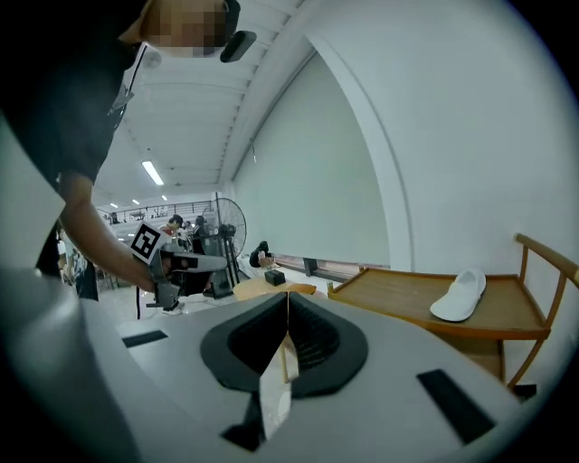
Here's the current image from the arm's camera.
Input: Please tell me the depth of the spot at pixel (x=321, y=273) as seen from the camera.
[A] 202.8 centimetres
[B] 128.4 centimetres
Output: [B]
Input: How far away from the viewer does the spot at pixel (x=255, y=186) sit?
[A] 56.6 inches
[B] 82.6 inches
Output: [B]
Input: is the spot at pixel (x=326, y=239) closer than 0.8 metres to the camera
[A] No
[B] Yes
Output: [A]
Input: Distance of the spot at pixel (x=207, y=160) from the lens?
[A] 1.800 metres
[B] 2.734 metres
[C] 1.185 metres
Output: [B]
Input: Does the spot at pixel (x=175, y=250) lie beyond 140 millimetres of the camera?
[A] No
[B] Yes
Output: [B]
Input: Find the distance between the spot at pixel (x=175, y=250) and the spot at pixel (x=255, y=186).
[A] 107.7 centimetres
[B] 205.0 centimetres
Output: [B]
